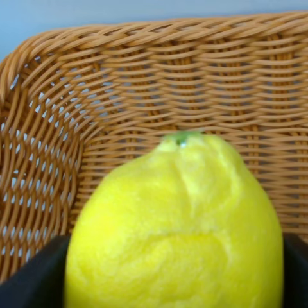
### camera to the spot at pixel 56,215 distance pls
In camera coordinates, the spot at pixel 56,215 has a depth of 21.8 centimeters.

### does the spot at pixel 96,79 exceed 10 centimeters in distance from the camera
Yep.

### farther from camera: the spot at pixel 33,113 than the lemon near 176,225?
Yep.

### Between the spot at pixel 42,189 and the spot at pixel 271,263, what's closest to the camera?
Between the spot at pixel 42,189 and the spot at pixel 271,263, the one more in the foreground is the spot at pixel 271,263.

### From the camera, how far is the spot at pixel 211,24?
The spot at pixel 211,24 lies at roughly 18.7 centimeters from the camera.

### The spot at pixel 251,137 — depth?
Measured from the camera, the spot at pixel 251,137 is 21.6 centimeters away.

